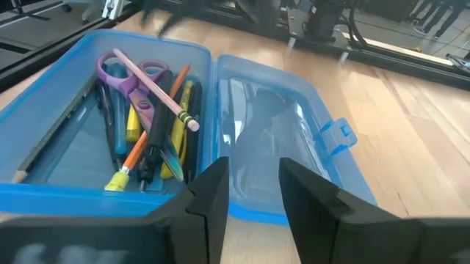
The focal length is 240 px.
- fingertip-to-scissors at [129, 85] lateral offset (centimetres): 11.2 to the left
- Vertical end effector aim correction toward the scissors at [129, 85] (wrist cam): up
